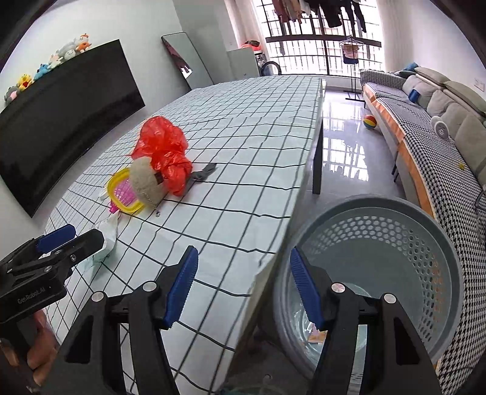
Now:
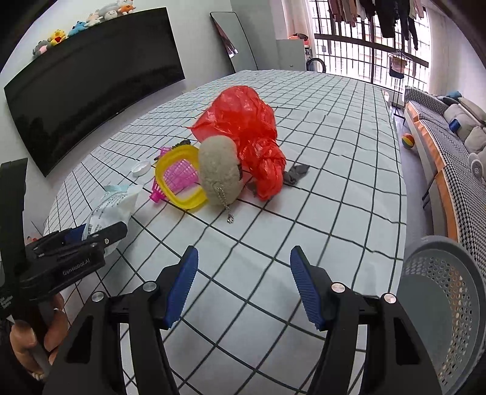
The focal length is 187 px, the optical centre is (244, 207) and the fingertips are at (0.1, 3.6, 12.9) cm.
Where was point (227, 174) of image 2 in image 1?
[146, 182]
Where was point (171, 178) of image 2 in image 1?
[121, 194]
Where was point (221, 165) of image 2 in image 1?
[141, 176]
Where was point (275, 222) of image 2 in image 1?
[186, 209]
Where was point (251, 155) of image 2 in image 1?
[161, 166]
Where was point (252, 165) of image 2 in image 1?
[163, 172]
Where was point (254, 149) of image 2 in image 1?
[162, 161]
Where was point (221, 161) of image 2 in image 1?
[141, 174]
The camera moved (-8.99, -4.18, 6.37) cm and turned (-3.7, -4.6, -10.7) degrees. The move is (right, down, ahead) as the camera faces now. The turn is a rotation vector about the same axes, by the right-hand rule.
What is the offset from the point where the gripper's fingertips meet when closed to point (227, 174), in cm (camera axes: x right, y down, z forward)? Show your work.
Match in image 1: (146, 182)
Lens distortion: too large to triangulate
Estimated depth: about 17.5 cm
Right of the camera = (x - centre x) * depth / focal length = (227 - 244) * 17.5 / 187 = -1.6 cm
Down from the camera = (y - centre y) * depth / focal length = (174 - 207) * 17.5 / 187 = -3.1 cm
From the fingertips = (right, down, depth) - fingertips = (-1.6, -3.1, 17.5) - (0.1, 3.6, 12.9) = (-1.7, -6.7, 4.6) cm
Between the fingers? no
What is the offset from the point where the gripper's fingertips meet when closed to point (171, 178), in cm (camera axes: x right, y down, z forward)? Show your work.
Match in image 1: (121, 194)
Lens distortion: too large to triangulate
Estimated depth: about 22.7 cm
Right of the camera: about -9.4 cm
Down from the camera: about -3.7 cm
From the fingertips = (right, down, depth) - fingertips = (-9.4, -3.7, 22.7) - (0.1, 3.6, 12.9) = (-9.5, -7.3, 9.8) cm
Between the fingers? no
